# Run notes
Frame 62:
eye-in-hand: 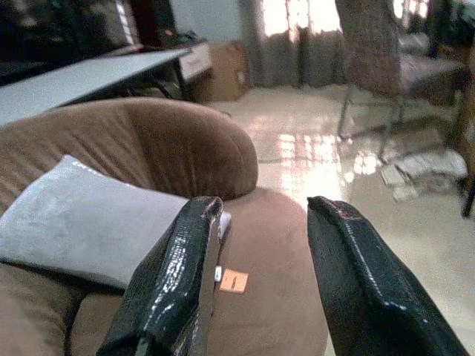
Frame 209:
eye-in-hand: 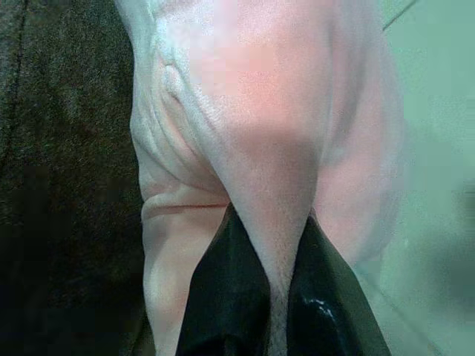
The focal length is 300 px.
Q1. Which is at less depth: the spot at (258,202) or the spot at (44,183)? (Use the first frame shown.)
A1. Of the spot at (44,183) and the spot at (258,202), the one nearer the lens is the spot at (44,183).

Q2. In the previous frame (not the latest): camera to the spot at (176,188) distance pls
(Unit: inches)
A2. From the lens, the spot at (176,188) is about 33.9 inches away.

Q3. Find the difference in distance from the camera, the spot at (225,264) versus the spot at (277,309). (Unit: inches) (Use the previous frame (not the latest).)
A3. The spot at (225,264) is more remote from the camera than the spot at (277,309) by 3.8 inches.

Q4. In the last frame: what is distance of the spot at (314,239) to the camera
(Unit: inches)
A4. The camera is separated from the spot at (314,239) by 2.5 inches.

